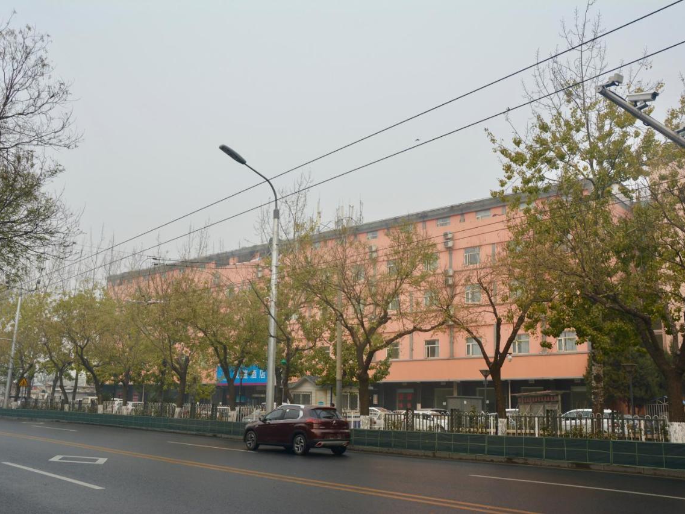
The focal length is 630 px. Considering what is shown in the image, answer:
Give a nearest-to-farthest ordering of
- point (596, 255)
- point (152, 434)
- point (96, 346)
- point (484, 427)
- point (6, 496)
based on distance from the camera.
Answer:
point (6, 496) < point (596, 255) < point (484, 427) < point (152, 434) < point (96, 346)

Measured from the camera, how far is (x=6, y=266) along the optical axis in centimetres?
1692

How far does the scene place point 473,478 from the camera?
13576mm

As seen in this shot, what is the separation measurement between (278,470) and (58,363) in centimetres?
4791

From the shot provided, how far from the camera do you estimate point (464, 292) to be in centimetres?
2679

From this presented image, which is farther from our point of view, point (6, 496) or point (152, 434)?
point (152, 434)

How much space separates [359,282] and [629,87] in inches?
506

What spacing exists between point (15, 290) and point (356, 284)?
42.8 meters

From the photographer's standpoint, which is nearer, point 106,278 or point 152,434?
point 152,434

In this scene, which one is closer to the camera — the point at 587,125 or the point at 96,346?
the point at 587,125

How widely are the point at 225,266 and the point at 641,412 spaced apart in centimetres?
3214

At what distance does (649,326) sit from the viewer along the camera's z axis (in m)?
18.5

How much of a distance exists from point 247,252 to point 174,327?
2065 centimetres

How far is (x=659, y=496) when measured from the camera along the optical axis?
36.1 feet

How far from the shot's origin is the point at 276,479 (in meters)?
12.4

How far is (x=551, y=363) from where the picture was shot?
45.1m

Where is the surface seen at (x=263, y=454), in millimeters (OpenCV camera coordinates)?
(-2390, 5988, 19039)

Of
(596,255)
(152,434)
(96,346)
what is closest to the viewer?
(596,255)

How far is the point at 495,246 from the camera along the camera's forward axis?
47.6 metres

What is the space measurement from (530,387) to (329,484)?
38.6 metres

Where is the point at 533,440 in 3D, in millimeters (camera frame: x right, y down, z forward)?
(5890, 5668, 19355)

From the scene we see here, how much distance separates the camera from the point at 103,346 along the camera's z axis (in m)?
47.8

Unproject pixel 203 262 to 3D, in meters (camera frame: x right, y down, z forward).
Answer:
(-8.67, 0.34, 39.34)
